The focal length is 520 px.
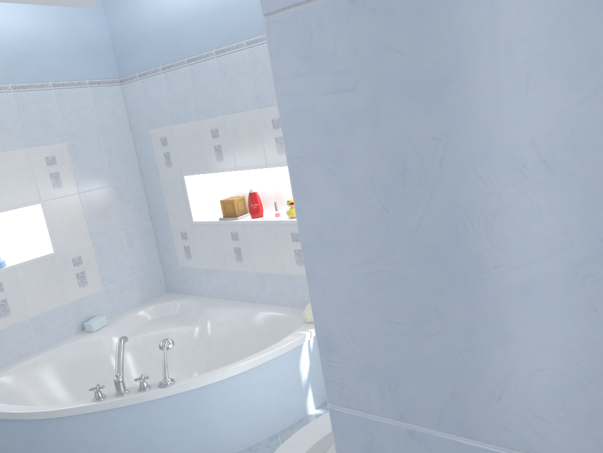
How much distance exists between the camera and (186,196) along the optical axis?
3.56m

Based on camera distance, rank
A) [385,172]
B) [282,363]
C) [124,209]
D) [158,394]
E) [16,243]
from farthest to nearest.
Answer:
[124,209] → [16,243] → [282,363] → [158,394] → [385,172]

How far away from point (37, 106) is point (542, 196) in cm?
348

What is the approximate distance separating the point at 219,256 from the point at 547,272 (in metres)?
3.29

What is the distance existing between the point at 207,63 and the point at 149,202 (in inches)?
47.1

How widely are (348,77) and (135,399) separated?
7.92ft

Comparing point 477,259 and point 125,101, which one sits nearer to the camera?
point 477,259

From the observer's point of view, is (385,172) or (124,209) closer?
(385,172)

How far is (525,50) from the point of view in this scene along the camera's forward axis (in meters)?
0.30

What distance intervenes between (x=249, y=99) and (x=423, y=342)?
2.77 metres

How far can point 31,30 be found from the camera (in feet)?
10.5

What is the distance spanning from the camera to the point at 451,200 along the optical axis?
35 cm

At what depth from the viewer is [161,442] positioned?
99.3 inches

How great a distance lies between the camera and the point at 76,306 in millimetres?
3419

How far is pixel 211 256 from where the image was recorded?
3.58 metres

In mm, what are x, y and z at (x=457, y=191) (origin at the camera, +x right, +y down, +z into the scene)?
(104, -23, 347)

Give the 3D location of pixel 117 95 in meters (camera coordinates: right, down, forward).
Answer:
(-1.29, -0.91, 3.66)

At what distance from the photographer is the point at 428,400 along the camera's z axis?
0.40 meters

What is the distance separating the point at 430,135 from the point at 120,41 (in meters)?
3.68

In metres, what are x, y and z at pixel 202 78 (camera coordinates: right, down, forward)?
(-0.61, -0.90, 3.19)

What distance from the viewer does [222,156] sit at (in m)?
3.27

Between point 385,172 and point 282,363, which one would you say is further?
point 282,363

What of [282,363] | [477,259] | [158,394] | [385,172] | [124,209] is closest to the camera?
[477,259]
